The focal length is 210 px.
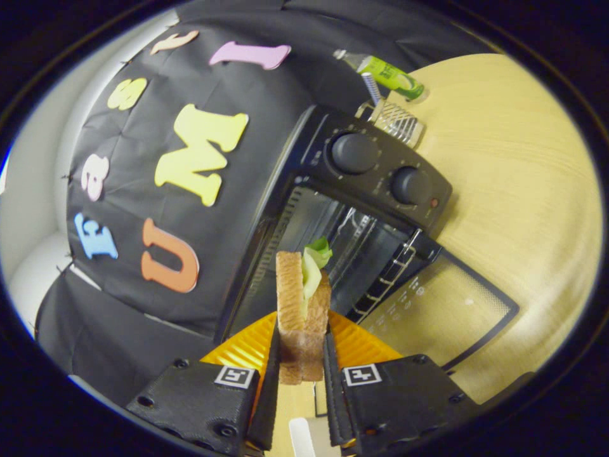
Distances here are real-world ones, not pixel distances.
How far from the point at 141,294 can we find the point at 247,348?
3.438 feet

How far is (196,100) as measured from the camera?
53.8 centimetres

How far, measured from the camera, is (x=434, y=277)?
179 millimetres

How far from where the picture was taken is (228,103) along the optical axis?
534mm

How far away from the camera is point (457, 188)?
0.616 ft

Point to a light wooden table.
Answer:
(512,178)

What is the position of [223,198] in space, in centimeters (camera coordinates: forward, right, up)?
(62.4, -25.8, 11.2)

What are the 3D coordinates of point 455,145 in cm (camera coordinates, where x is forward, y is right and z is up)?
(20.0, 20.1, 12.9)

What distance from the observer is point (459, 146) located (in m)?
0.193

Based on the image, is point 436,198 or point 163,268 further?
point 163,268

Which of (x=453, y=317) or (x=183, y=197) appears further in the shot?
(x=183, y=197)

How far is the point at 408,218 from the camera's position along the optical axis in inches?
6.61

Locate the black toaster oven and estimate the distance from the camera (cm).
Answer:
(363,183), 15.1 cm

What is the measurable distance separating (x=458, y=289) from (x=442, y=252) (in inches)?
1.79

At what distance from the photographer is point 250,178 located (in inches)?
23.65

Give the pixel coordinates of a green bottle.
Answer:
(388, 73)

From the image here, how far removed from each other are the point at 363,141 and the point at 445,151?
0.184 metres

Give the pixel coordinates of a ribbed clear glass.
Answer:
(394, 120)

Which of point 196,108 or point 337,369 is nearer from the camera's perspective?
point 337,369

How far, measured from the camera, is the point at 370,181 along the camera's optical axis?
152mm

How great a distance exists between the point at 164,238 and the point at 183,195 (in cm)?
22.0

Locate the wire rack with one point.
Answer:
(395, 273)
